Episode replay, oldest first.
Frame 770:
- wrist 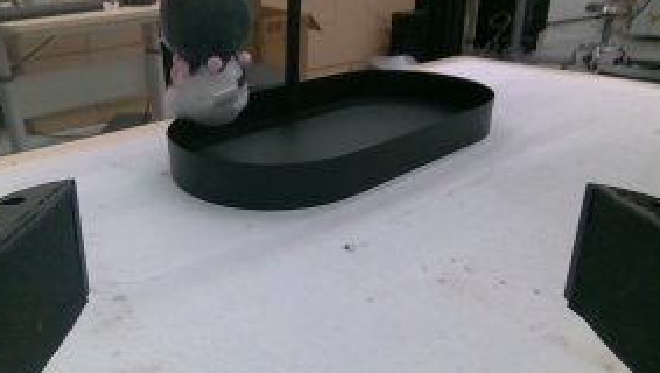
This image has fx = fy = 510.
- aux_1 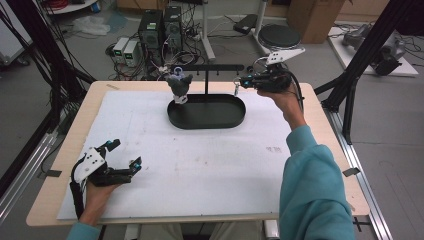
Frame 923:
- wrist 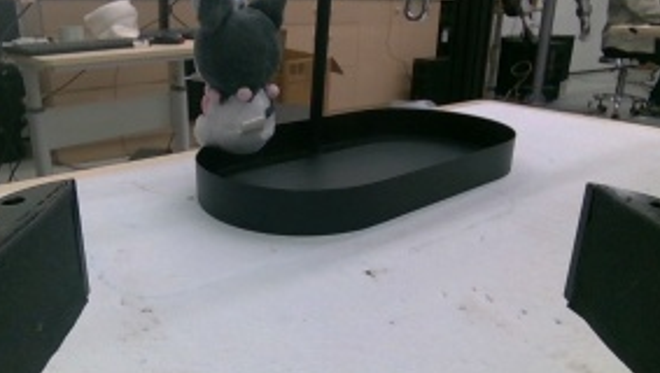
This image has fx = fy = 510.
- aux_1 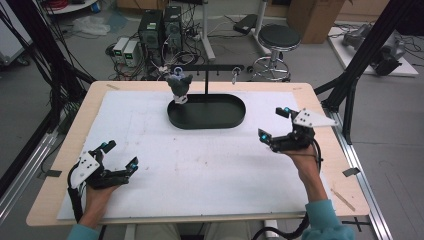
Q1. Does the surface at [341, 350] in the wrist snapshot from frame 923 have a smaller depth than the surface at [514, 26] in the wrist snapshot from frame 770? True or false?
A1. True

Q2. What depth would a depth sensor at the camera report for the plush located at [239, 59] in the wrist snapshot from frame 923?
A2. 33 centimeters

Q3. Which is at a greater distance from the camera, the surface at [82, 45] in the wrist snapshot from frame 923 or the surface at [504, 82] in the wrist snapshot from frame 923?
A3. The surface at [504, 82] in the wrist snapshot from frame 923

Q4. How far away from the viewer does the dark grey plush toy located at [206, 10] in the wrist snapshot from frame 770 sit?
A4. 31 centimeters

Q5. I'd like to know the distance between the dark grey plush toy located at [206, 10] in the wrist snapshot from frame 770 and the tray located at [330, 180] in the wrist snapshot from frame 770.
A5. 13 centimeters

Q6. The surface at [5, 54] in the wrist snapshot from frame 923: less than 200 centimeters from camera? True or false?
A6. True

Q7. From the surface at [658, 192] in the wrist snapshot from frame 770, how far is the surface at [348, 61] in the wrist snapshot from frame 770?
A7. 304 centimeters

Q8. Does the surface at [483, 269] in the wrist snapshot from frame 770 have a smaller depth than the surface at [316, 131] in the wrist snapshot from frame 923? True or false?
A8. True

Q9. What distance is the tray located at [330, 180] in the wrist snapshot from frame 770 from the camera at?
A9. 30 centimeters

